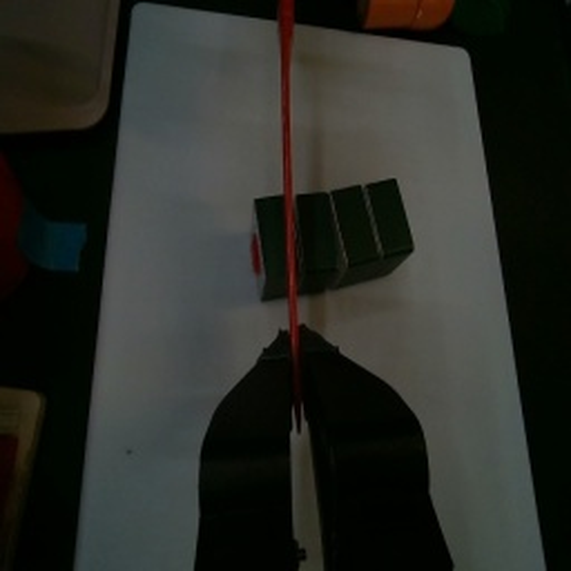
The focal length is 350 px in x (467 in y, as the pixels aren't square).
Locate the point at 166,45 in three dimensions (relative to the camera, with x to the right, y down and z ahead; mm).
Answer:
(-76, -118, 217)

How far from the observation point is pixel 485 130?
234 mm

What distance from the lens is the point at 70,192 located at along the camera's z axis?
19.2cm

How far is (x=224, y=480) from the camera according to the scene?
0.212 ft

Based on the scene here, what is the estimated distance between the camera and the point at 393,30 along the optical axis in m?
0.24

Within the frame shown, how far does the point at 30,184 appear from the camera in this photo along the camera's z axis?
0.19 m

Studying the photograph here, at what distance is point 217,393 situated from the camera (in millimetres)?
181

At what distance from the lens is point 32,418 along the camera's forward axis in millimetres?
167

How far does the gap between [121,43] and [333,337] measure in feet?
0.63

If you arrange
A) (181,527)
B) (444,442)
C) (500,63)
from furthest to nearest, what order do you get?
(500,63)
(444,442)
(181,527)

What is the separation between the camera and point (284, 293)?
7.36 inches

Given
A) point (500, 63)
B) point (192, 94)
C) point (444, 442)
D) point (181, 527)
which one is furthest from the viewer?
point (500, 63)

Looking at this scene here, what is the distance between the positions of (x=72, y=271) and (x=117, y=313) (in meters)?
0.03

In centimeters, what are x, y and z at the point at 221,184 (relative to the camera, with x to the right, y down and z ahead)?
(-3.8, -4.8, 20.3)

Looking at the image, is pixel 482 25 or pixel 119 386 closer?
pixel 119 386

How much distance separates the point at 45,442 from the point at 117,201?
10.0 centimetres

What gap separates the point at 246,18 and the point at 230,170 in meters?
0.09

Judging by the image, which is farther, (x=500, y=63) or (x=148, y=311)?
(x=500, y=63)

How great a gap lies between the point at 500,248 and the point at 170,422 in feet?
0.70

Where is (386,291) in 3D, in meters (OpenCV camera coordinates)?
(0.060, 0.000, 0.203)

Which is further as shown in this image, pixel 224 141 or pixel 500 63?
pixel 500 63

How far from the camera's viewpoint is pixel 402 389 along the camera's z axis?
0.633ft

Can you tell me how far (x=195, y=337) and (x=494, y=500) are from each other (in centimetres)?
17.6
